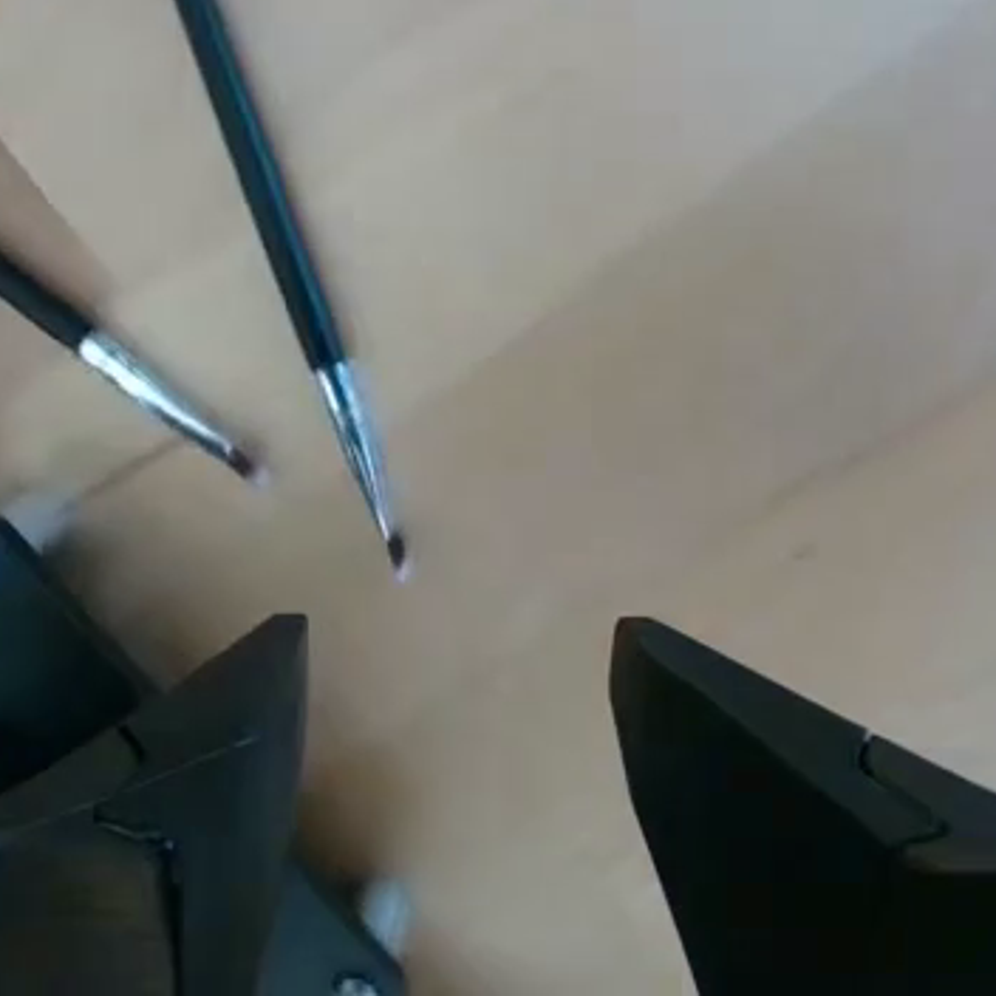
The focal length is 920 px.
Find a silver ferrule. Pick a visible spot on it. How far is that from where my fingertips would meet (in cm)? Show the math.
Where the fingertips would meet: at (458, 655), depth: about 11.0 cm
Silver ferrule: at (343, 397), depth: about 15.8 cm
Forward = object depth - fingertip depth = 15.8 - 11.0 = 4.8 cm
Right of the fingertips: about -1.5 cm
Down from the fingertips: about -3.6 cm
Total distance = sqrt(forward^2 + right^2 + down^2) = sqrt(4.8^2 + (-1.5)^2 + (-3.6)^2) = 6.2 cm
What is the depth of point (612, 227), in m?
0.142
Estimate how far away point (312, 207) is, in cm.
14.8
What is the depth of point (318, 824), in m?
0.190
